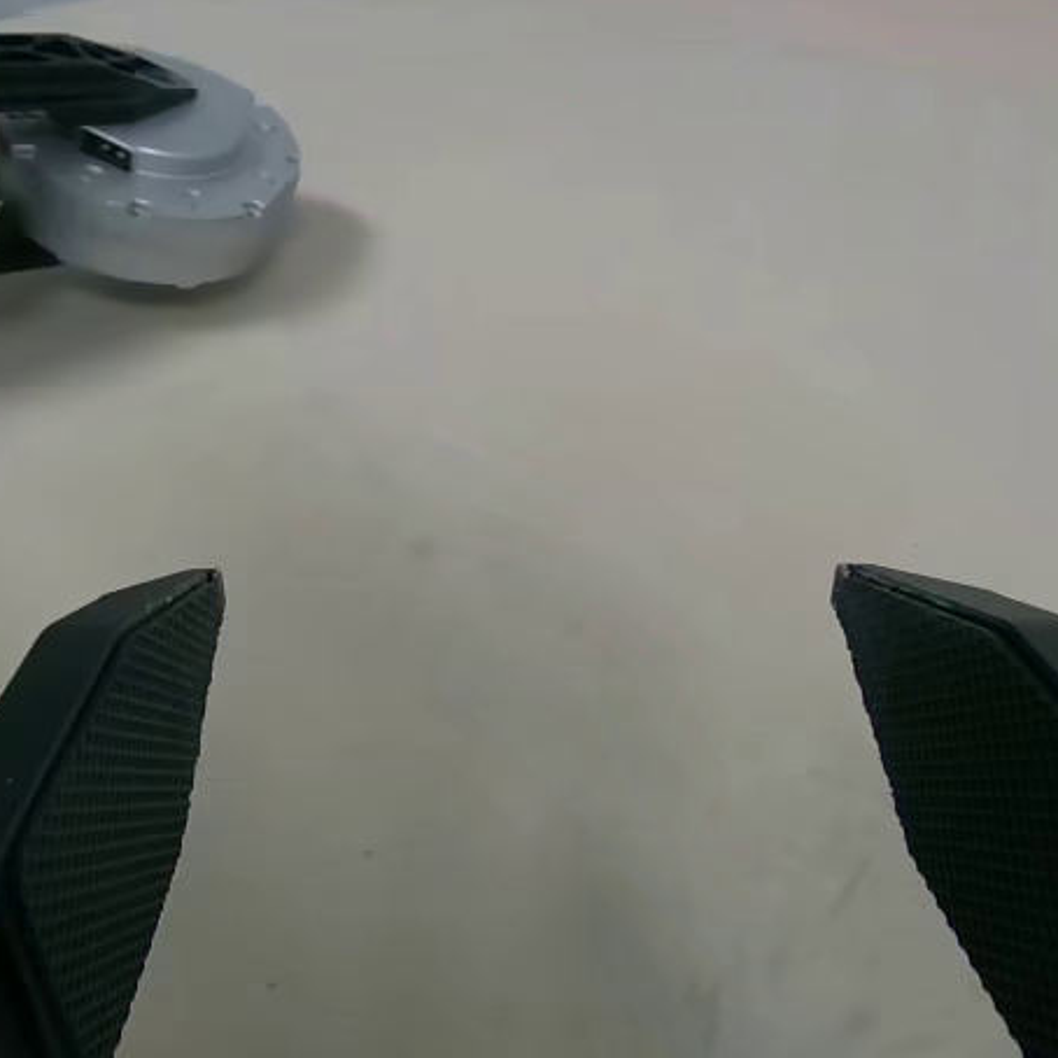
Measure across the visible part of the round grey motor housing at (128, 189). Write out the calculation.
Real span: about 8.3 cm
Opposite edges: (27, 230), (284, 127)
Span in the image = sqrt((284 - 27)^2 + (230 - 127)^2) = 277 px
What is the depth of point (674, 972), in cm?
14.5
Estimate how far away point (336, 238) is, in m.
0.32
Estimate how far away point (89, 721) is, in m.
0.07
